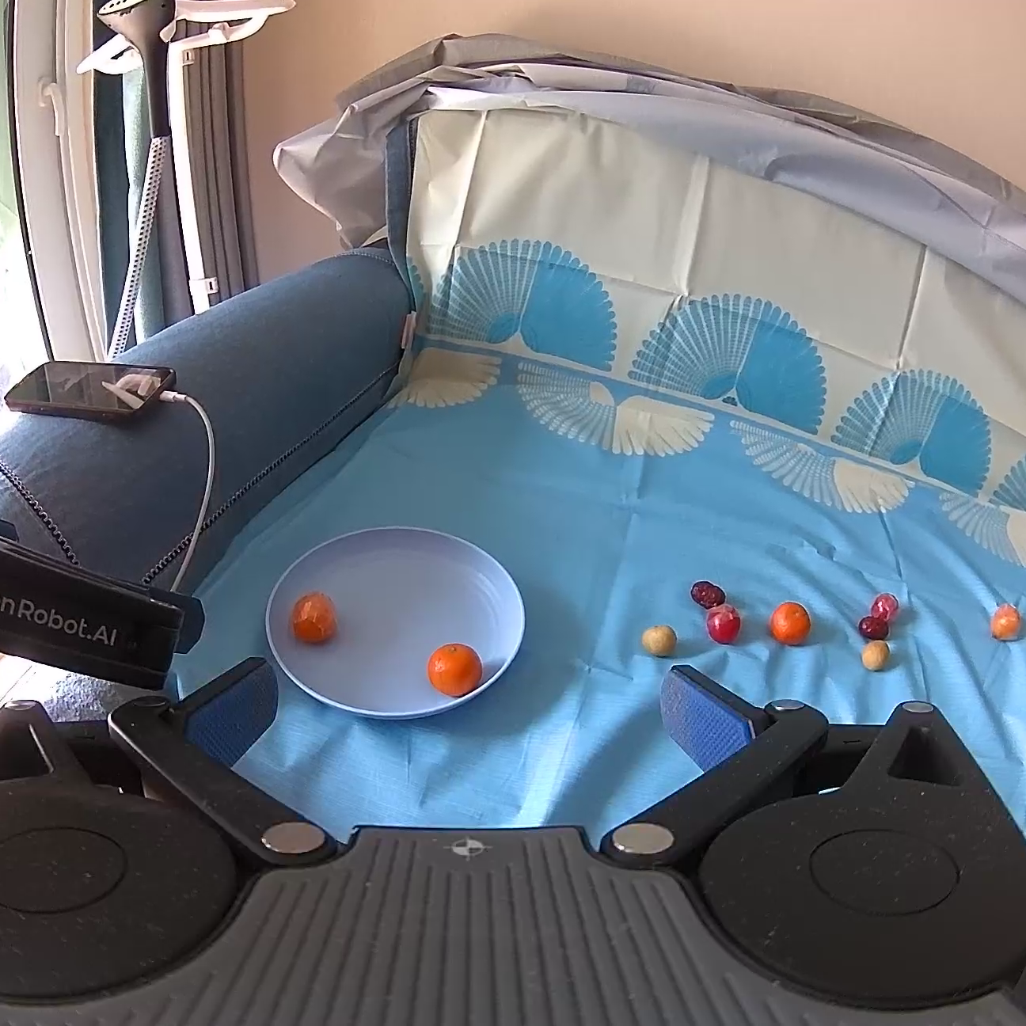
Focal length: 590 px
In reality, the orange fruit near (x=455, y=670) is 3.9cm wide.
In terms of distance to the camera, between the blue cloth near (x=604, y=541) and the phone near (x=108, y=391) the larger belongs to the blue cloth.
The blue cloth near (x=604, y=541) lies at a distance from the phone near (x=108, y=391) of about 47.9cm.
